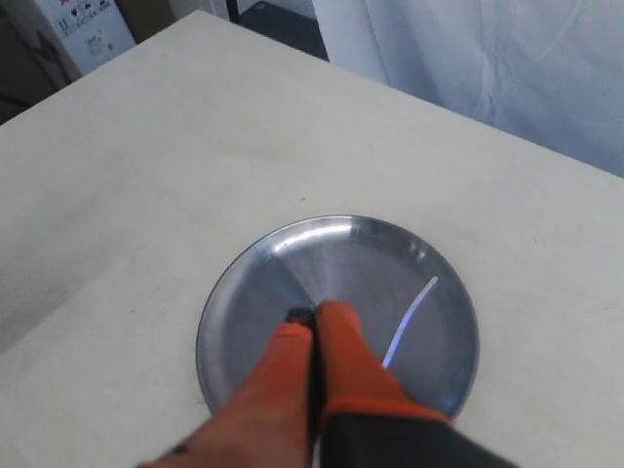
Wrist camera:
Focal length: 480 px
What's the depth of the spot at column 224, row 367 in this frame? A rough figure will do.

448mm

How far is the spot at column 58, row 404 from where the picture was taken? A rough figure will do.

455mm

Compare the spot at column 188, row 381 with the spot at column 402, row 215: which one is closer to the camera?

The spot at column 188, row 381

Of the two, the spot at column 402, row 81 and the spot at column 185, row 123, which is closest to the camera?

The spot at column 185, row 123

Between the spot at column 188, row 381 and the spot at column 224, row 367, how far is it? A rough figure will do.

37mm

How far is the spot at column 414, row 201 from me, looking through this camera? A rough figure will do.

558mm

